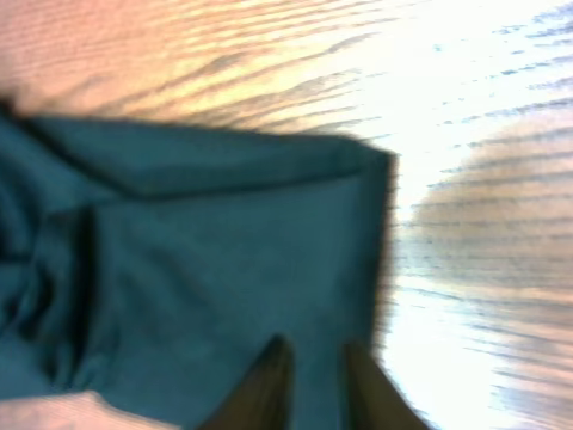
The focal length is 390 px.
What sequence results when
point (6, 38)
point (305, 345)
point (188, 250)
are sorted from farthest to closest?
point (6, 38) > point (188, 250) > point (305, 345)

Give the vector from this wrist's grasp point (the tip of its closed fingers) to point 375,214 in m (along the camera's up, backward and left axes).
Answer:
(0.035, -0.097, -0.038)

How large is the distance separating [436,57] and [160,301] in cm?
21.7

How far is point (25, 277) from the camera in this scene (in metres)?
0.30

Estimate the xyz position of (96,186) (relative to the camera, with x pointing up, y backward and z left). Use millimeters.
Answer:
(19, -263, 125)

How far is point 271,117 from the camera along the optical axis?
8.15 inches

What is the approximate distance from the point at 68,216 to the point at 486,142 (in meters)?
0.27

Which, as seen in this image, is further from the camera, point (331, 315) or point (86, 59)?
point (86, 59)

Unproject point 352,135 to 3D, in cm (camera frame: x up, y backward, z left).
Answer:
(3.9, -19.0, -3.3)

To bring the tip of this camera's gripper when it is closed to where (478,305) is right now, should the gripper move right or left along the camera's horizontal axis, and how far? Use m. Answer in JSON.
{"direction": "right", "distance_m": 0.086}

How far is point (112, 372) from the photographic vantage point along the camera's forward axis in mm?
291

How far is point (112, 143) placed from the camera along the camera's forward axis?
255 millimetres

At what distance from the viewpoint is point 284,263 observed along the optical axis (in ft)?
0.71

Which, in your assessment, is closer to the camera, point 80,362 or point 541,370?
point 541,370

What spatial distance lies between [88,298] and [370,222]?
0.21m

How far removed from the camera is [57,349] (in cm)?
29.3

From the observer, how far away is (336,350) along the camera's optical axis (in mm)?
213

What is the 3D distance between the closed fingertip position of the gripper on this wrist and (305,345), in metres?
0.13

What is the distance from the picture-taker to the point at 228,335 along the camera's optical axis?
0.24 m

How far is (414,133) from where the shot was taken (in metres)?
0.18

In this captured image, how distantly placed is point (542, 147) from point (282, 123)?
0.402 feet

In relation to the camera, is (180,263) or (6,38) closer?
(180,263)

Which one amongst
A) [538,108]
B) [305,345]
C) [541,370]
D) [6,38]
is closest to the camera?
[538,108]

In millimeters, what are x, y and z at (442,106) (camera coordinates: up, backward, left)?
(49, -170, -71)

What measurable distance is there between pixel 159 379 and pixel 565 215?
0.868 feet

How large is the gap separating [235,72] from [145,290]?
0.15 m

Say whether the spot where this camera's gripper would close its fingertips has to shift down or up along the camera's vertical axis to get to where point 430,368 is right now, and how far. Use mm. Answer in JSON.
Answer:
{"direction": "down", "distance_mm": 46}
